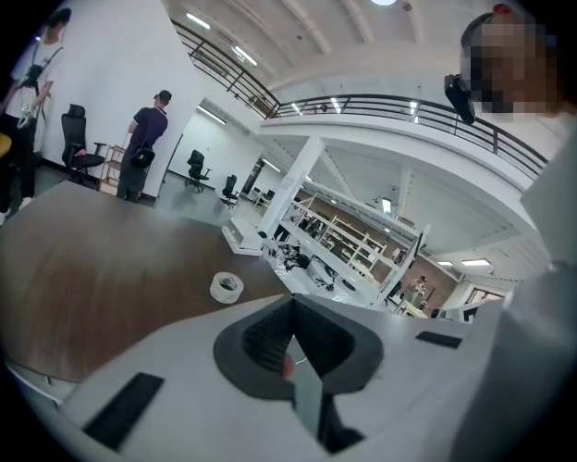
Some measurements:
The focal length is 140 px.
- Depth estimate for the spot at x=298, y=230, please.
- 2.59 m
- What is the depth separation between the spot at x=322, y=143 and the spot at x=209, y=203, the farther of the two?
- 1.31 m
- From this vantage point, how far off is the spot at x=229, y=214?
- 3.88 m
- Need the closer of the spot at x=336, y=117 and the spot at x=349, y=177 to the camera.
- the spot at x=336, y=117
